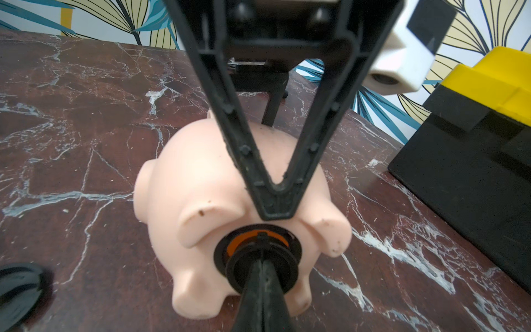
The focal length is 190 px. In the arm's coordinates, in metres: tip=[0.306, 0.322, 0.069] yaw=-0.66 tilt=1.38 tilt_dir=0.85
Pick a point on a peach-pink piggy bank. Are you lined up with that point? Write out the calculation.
Peach-pink piggy bank: at (192, 204)
Where the gripper would land if it went straight down: (262, 270)
Error right in the picture ≈ -0.039 m
Error up in the picture ≈ 0.003 m
Picture right, in the arm's axes = (cos(yaw), sin(yaw)) = (cos(-0.66), sin(-0.66)) = (0.790, -0.613)
Picture up, in the arm's axes = (-sin(yaw), cos(yaw)) = (0.613, 0.790)
Move = error right × picture right + error up × picture up = -0.039 × (0.790, -0.613) + 0.003 × (0.613, 0.790) = (-0.029, 0.026) m
Goal = tip + move = (0.306, 0.322) + (-0.029, 0.026) = (0.277, 0.348) m
Length of the move = √((-0.029)² + 0.026²) = 0.039 m
Lined up (within 0.02 m)? 0.039 ≥ 0.02, so no
